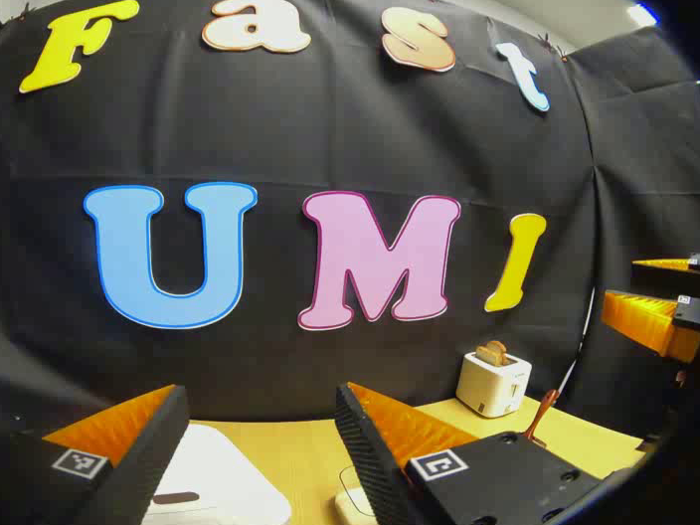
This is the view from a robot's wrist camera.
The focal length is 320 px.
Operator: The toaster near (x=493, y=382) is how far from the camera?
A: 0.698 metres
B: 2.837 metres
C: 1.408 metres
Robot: A
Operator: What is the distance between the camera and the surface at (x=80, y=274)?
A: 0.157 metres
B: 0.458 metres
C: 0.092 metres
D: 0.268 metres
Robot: B
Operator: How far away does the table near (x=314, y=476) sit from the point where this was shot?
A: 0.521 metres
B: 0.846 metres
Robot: A
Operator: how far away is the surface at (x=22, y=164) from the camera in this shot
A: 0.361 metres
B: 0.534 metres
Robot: A
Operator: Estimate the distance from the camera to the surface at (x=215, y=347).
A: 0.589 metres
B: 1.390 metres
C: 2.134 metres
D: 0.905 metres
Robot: A
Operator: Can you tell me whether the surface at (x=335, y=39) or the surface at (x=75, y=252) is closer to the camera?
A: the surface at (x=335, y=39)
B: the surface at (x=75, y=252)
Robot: B
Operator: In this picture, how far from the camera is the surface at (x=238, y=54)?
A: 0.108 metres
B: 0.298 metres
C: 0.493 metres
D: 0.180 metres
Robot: C
